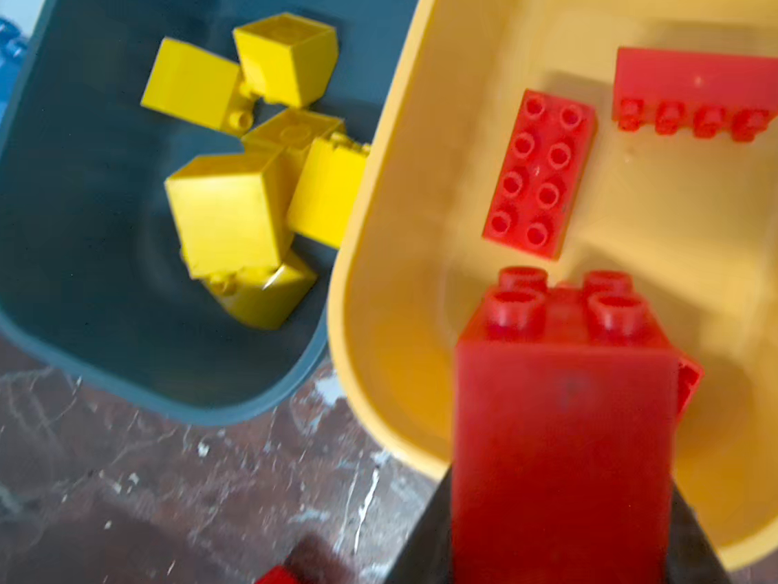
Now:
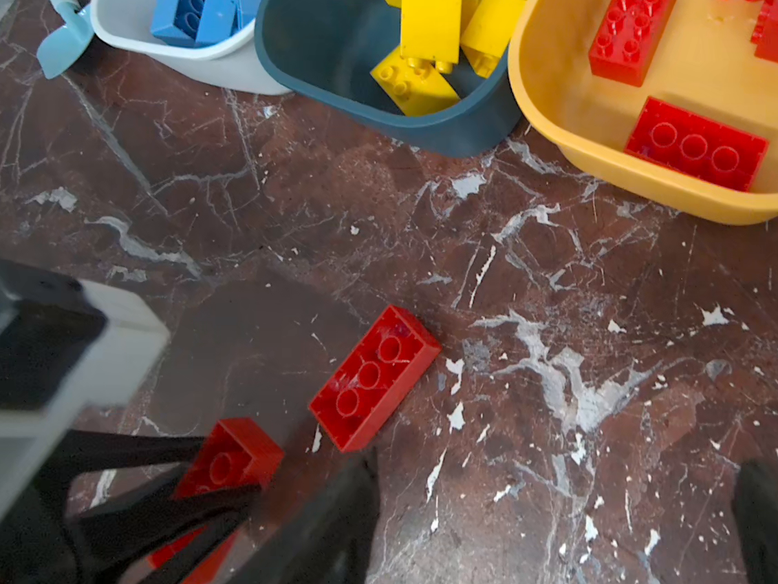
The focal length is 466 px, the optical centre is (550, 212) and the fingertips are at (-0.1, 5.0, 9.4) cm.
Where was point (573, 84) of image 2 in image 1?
[452, 254]
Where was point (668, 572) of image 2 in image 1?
out of view
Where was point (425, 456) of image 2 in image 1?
out of view
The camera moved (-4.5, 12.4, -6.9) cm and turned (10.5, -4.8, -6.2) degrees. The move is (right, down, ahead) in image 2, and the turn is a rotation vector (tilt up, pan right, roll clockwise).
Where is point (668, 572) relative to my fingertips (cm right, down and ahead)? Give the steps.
In image 1: out of view, so can't triangulate
Depth ≈ 20.4 cm
Right of the camera ≈ 5.2 cm
Down from the camera ≈ 14.8 cm
From the fingertips = (right, down, depth) − fingertips = (5.2, 14.8, 20.4) − (-0.1, 5.0, 9.4) = (5.3, 9.8, 11.0) cm
Would the fingertips close on that exact spot? no
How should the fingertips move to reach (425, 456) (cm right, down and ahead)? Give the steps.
In image 1: out of view, so can't triangulate
Depth ≈ 24.3 cm
Right of the camera ≈ -6.5 cm
Down from the camera ≈ 11.9 cm
From the fingertips = (right, down, depth) − fingertips = (-6.5, 11.9, 24.3) − (-0.1, 5.0, 9.4) = (-6.4, 6.9, 14.9) cm
Would the fingertips close on that exact spot? no
